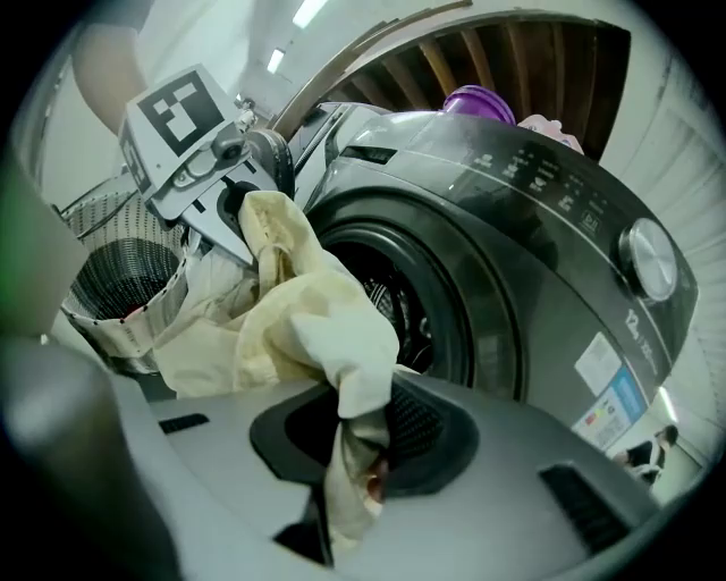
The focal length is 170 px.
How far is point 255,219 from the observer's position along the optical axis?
0.135 meters

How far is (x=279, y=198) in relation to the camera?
13.5 centimetres

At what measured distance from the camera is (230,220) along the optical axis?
131 mm

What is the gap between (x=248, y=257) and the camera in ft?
0.475

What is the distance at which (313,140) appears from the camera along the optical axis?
0.569 m

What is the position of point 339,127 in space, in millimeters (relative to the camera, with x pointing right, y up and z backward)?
(-111, 615, -517)

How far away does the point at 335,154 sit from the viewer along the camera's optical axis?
1.724 ft

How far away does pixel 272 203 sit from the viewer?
13.6 centimetres

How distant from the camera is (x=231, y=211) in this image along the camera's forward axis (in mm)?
133

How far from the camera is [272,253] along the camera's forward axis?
14.8 centimetres
